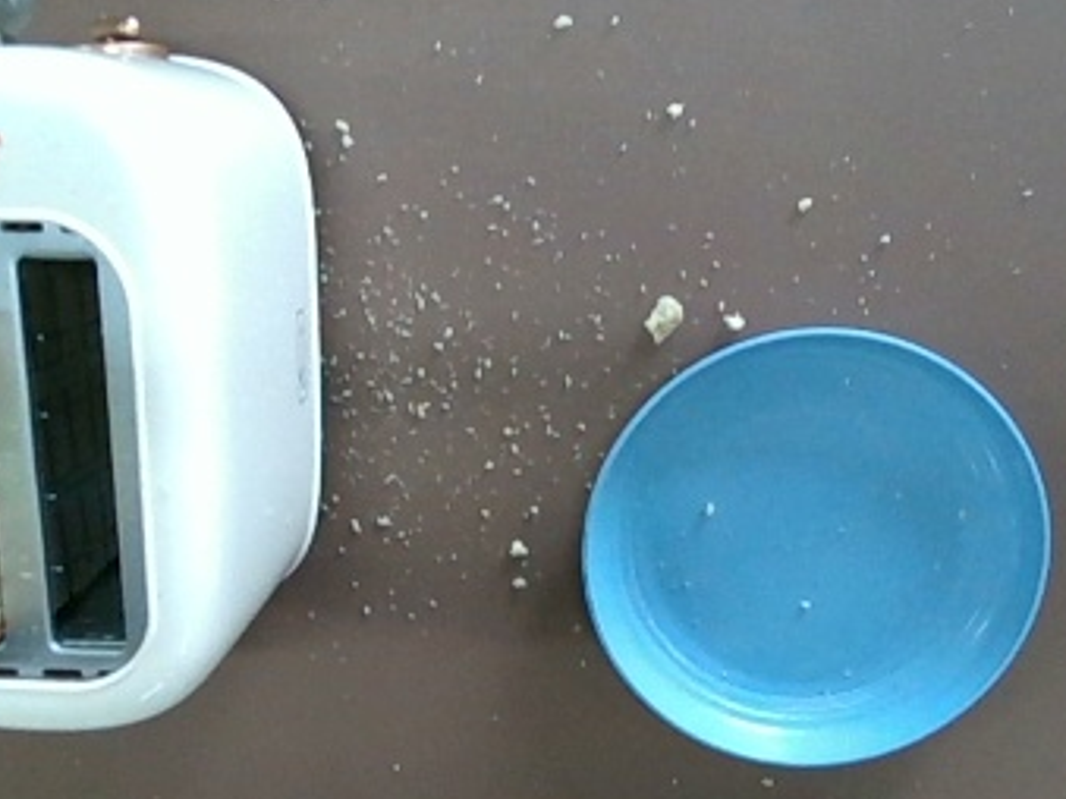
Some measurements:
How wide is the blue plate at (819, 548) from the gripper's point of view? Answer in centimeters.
19.8 cm
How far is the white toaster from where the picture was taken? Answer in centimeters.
38.3 cm
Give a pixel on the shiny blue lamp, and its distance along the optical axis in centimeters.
not in the image
